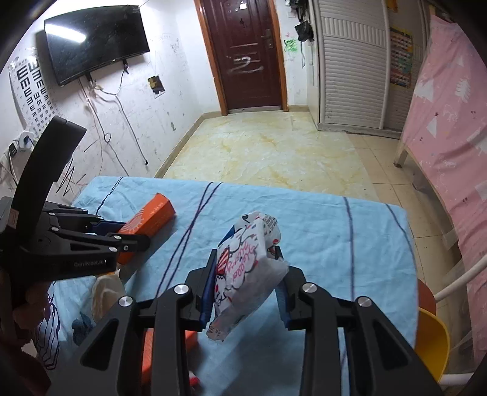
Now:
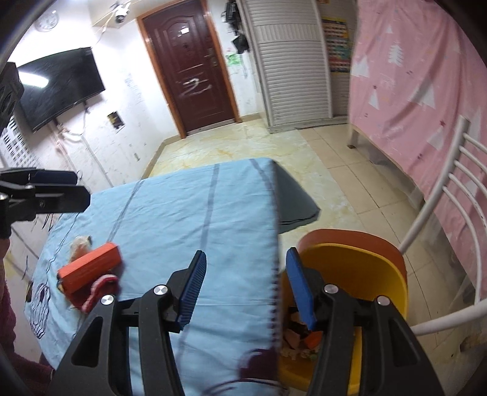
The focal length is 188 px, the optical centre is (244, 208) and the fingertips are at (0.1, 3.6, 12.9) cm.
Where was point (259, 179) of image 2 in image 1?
[406, 247]
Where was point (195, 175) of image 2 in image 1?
[319, 210]
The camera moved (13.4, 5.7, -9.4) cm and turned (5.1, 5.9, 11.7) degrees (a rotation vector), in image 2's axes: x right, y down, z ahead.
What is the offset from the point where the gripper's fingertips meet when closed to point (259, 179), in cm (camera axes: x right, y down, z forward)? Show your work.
Same point in image 1: (406, 247)
Lens distortion: too large to triangulate
Estimated depth ≈ 24.1 cm
Right of the camera = (x − centre x) × depth / focal length = (259 − 244) × 24.1 / 188 = 1.9 cm
Down from the camera = (y − centre y) × depth / focal length = (179 − 208) × 24.1 / 188 = -3.7 cm
From the fingertips = (right, down, depth) − fingertips = (1.9, -3.7, 24.1) − (0.1, 3.6, 12.9) = (1.8, -7.3, 11.2) cm
Between the fingers? no
